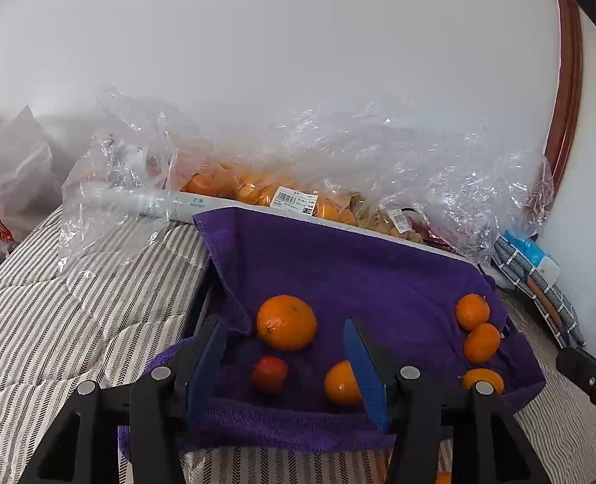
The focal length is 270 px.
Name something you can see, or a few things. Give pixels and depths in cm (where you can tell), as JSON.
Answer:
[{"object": "purple towel", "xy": [333, 264], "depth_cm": 27.9}, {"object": "striped bedcover", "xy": [51, 321]}, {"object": "small red fruit", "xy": [269, 375], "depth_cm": 14.0}]

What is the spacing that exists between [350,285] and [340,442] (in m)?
0.163

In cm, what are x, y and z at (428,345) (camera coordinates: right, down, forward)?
(12.2, 9.4, 21.3)

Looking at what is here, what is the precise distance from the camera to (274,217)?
0.898 feet

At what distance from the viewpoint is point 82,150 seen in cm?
35.5

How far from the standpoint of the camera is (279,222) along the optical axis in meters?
0.273

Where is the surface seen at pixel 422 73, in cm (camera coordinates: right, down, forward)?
(21.9, -29.5, 35.8)

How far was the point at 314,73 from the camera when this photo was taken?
0.353 m

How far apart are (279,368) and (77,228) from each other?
205 millimetres

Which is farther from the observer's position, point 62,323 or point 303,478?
point 62,323

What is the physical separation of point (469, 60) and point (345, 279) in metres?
0.487

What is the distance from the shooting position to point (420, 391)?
65 millimetres

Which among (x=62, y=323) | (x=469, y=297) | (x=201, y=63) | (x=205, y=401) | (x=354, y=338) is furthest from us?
(x=201, y=63)

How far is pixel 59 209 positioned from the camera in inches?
9.53

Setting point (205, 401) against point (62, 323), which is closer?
point (205, 401)

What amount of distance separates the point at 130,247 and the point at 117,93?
0.516 feet

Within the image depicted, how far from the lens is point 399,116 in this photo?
1.281 feet

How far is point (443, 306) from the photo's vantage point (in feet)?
0.853
